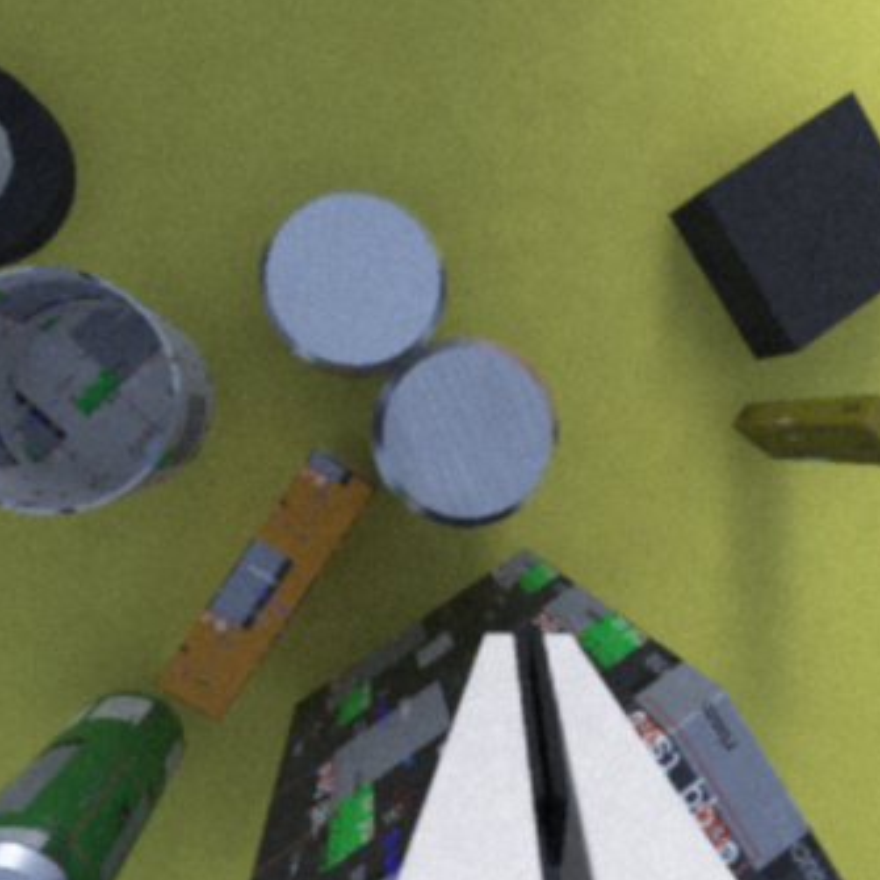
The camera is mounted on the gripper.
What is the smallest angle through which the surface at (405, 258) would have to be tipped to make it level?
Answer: 0°
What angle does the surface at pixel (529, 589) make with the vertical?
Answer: 0°
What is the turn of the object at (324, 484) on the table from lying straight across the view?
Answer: 56°
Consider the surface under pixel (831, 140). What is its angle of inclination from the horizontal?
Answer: 0°
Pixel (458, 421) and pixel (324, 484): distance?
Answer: 0.078 m
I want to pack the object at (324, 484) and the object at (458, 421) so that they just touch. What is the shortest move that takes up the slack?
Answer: 0.005 m
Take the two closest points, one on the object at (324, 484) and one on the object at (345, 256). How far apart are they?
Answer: 0.035 m
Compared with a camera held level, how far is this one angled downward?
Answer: 84°
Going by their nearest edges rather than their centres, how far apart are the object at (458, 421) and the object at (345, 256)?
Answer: 0.004 m
